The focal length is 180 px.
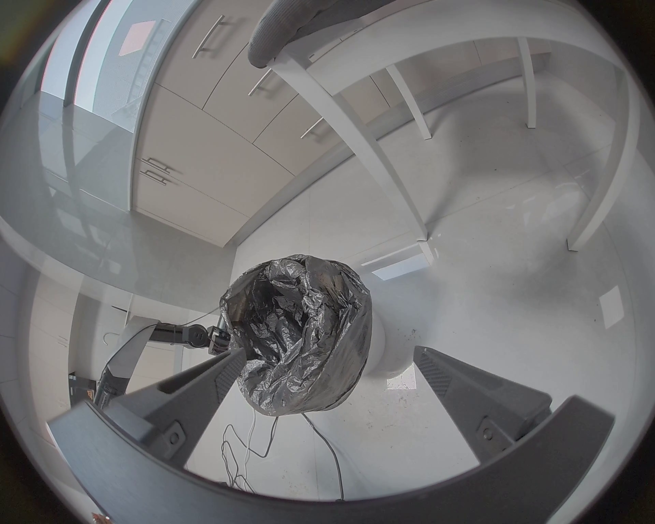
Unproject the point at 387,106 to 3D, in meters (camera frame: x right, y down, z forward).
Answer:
(0.200, -0.518, 0.449)

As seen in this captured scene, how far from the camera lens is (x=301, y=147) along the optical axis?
23.06 inches

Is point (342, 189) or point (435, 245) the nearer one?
point (435, 245)

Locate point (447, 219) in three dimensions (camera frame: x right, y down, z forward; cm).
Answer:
(27.8, -10.1, 35.5)

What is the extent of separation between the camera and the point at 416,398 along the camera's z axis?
0.274 meters

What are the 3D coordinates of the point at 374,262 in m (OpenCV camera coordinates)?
(0.123, -0.003, 0.453)

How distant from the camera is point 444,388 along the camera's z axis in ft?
0.198

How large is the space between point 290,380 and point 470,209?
466 mm

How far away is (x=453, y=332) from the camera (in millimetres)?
278

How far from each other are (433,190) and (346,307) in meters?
0.401

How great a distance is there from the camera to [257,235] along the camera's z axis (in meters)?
1.038

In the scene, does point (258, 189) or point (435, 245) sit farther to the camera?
point (258, 189)

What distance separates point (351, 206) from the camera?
1.904 feet

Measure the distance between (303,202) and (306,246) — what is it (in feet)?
0.849

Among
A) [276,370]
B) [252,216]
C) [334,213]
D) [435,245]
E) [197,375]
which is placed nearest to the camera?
[197,375]

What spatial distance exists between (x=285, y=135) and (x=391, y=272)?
57.8 centimetres

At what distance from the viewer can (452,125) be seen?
1.306ft

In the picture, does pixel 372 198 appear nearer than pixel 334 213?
Yes

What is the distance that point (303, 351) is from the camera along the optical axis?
19.0cm

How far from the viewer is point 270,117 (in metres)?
0.471

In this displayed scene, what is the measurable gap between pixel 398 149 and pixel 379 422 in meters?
0.783

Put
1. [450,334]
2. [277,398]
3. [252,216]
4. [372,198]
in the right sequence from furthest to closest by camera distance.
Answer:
[252,216], [372,198], [450,334], [277,398]

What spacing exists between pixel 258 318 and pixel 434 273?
1.227ft
